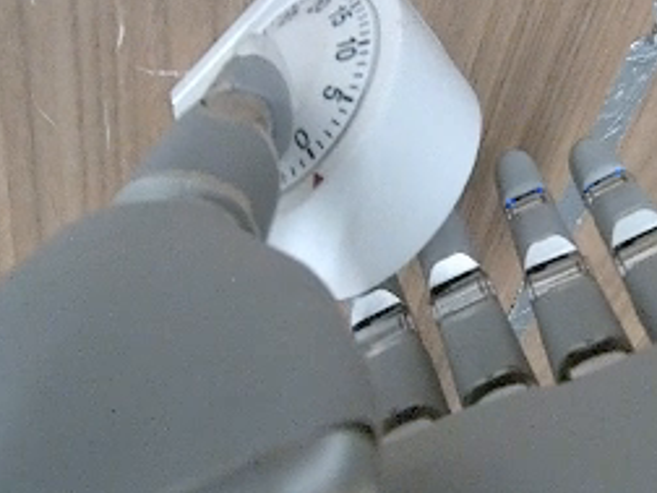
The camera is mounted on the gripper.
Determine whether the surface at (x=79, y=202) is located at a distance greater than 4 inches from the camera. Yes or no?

yes

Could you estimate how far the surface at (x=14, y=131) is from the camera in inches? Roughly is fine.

about 8 inches

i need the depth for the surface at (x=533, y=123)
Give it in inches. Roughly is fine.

about 9 inches

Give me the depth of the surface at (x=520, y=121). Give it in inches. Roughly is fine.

about 9 inches

